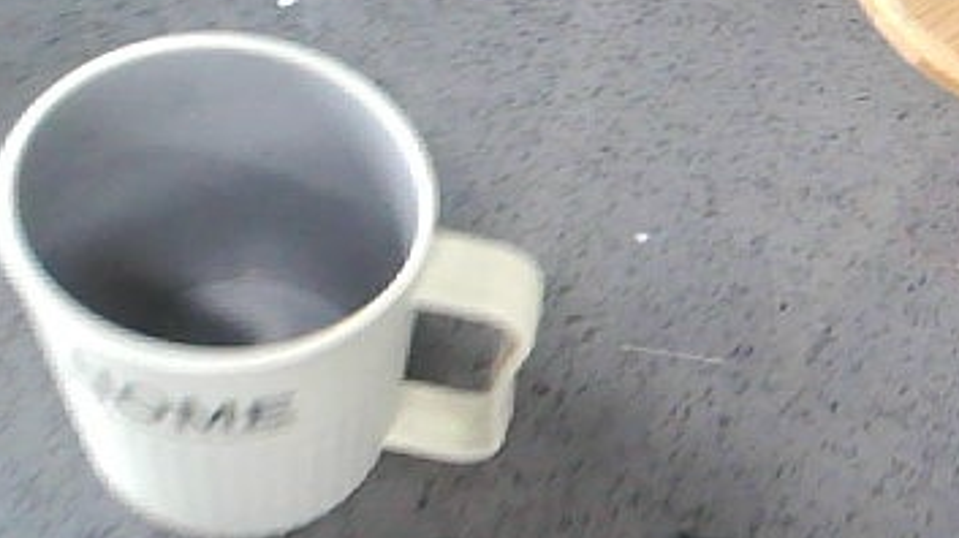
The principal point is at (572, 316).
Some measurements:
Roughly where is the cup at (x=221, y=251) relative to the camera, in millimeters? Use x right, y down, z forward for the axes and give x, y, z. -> (-91, -17, 346)
